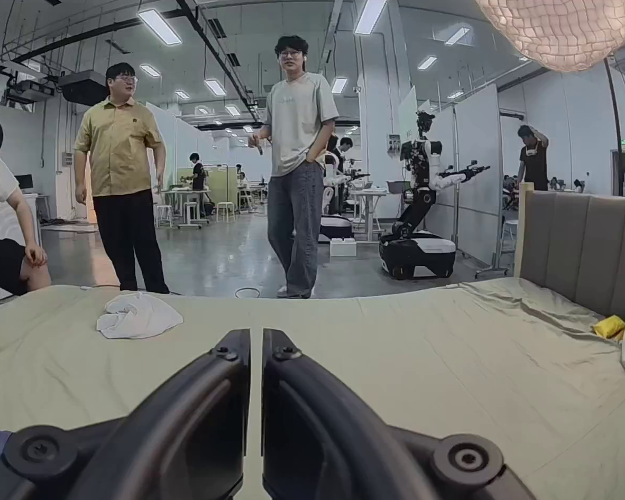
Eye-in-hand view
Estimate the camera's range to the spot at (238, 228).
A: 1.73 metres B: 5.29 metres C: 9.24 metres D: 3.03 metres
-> B
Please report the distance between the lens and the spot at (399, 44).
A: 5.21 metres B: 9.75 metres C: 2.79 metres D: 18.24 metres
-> A
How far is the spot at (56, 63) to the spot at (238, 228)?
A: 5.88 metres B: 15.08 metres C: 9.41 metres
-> A
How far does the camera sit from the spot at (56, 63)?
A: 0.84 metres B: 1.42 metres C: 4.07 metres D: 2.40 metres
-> C
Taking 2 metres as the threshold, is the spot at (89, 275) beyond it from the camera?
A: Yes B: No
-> A
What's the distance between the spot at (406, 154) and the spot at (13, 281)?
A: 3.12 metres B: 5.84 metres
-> A
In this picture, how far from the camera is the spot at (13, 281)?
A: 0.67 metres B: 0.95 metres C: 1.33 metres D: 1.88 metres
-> B
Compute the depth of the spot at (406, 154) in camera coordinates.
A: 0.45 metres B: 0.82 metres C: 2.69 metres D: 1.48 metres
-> C
